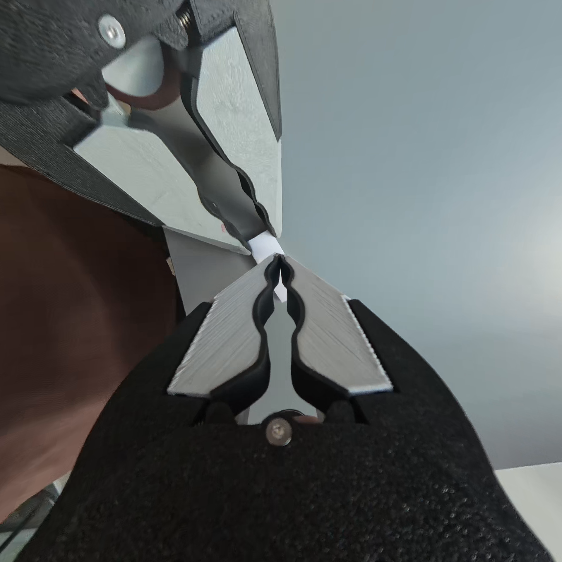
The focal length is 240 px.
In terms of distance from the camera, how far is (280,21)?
136 mm

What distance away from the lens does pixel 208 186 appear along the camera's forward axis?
15.7 cm

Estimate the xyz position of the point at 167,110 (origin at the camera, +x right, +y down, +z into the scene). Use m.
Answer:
(-0.071, -0.106, 0.147)

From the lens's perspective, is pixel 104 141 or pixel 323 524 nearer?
pixel 323 524

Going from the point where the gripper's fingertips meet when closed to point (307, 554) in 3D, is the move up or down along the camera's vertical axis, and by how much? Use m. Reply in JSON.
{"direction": "down", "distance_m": 0.057}

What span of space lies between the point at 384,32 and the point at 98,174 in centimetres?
17.4

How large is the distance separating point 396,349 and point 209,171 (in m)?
0.15

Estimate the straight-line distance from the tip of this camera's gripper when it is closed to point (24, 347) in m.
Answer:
0.20

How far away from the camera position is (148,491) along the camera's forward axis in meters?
0.04

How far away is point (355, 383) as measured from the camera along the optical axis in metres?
0.07

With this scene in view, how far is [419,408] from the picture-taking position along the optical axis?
60 millimetres

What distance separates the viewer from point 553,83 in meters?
0.14

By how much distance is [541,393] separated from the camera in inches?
7.67

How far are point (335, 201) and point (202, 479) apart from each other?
15.7cm

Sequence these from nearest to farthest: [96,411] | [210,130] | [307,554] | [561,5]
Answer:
[307,554] < [210,130] < [561,5] < [96,411]

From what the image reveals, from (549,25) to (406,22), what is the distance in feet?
0.28

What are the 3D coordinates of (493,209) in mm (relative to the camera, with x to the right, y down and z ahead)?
(146, -49, 163)

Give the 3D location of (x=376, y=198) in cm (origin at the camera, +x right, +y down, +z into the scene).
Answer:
(6.5, -5.6, 16.0)

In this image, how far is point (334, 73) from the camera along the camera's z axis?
14.3 cm

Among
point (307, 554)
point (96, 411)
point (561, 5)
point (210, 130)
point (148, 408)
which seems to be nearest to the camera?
point (307, 554)

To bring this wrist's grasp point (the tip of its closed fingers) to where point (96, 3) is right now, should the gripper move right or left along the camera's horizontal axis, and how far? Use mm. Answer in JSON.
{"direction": "left", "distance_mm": 44}

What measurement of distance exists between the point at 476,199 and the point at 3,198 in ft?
1.17

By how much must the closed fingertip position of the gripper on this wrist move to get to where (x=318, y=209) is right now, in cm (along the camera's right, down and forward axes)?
(2.6, -3.5, 0.9)

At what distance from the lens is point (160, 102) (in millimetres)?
106

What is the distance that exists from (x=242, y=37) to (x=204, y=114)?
26 millimetres

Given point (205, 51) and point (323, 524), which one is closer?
point (323, 524)

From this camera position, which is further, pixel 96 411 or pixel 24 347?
pixel 96 411
